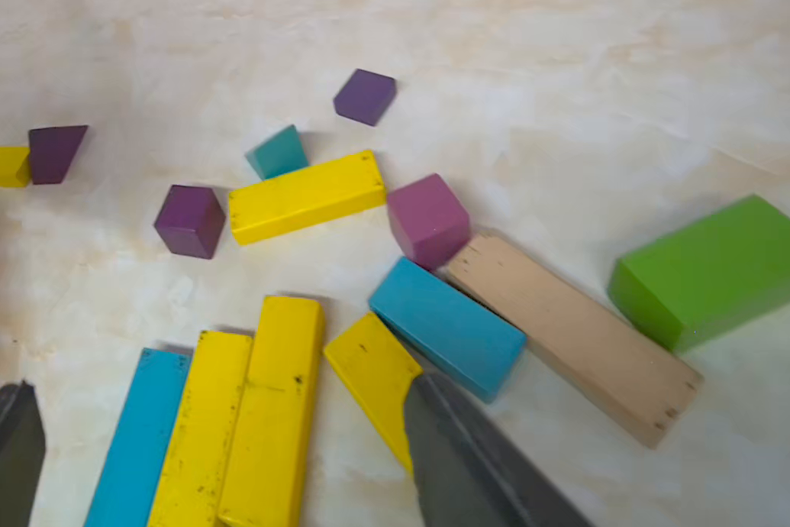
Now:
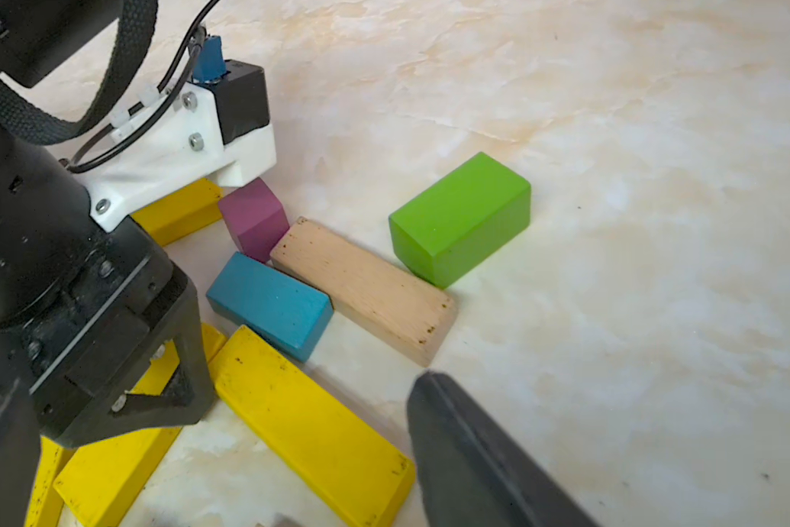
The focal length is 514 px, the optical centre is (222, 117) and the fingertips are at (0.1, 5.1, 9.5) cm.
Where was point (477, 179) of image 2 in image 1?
[756, 232]
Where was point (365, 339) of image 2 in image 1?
[568, 395]
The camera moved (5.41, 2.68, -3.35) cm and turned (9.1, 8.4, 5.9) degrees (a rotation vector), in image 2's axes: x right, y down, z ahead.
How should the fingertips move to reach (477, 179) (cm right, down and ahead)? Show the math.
Match in image 1: (756, 232)
Lens distortion: small
With the camera's turn undone = (756, 232) rotated by (-9.1, -8.4, -5.9) degrees = (647, 252)
Shift in x = 647 − 477 = 170 px
Pixels from centre = 647 − 222 = 425 px
Depth = (focal length × move right − pixels from centre × move ahead) / shift = (514 × 5.41 − 425 × (-3.35)) / 170 = (2780.74 − (-1423.75)) / 170 = 4204.49 / 170 = 24.7 cm
Right of the camera ≈ 12.3 cm
Down from the camera ≈ 2.8 cm
From the fingertips = (right, down, depth) − fingertips = (12.3, 2.8, 24.7) − (0.1, 5.1, 9.5) = (12.2, -2.3, 15.2) cm
Between the fingers? no
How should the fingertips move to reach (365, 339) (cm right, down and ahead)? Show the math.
Match in image 1: (568, 395)
Lens distortion: small
With the camera's turn undone = (568, 395) rotated by (-9.1, -8.4, -5.9) degrees = (524, 444)
Shift in x = 524 − 365 = 159 px
Pixels from centre = 524 − 222 = 302 px
Depth = (focal length × move right − pixels from centre × move ahead) / shift = (514 × 5.41 − 302 × (-3.35)) / 159 = (2780.74 − (-1011.7)) / 159 = 3792.44 / 159 = 23.9 cm
Right of the camera ≈ 6.6 cm
Down from the camera ≈ 9.6 cm
From the fingertips = (right, down, depth) − fingertips = (6.6, 9.6, 23.9) − (0.1, 5.1, 9.5) = (6.5, 4.5, 14.4) cm
Between the fingers? no
